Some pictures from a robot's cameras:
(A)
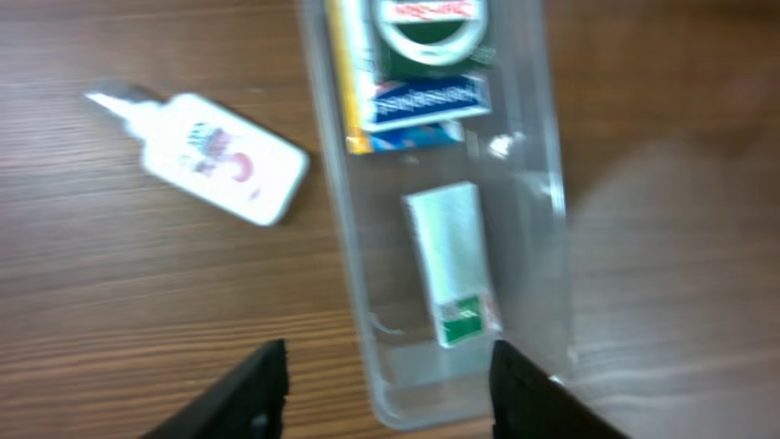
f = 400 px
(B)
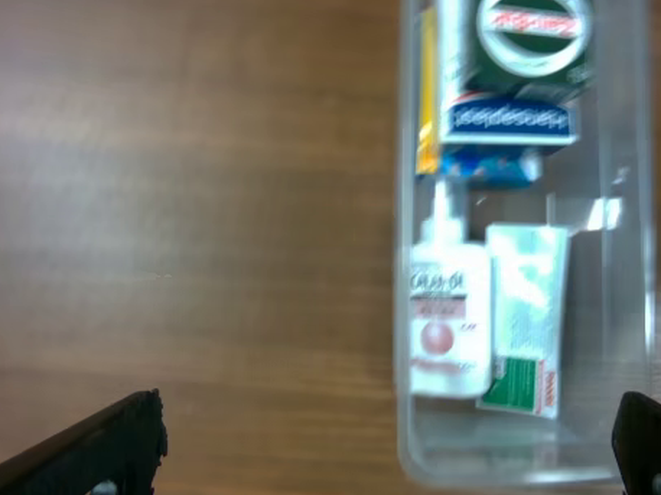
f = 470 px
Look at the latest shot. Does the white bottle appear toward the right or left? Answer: right
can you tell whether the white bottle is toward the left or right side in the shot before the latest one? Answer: left
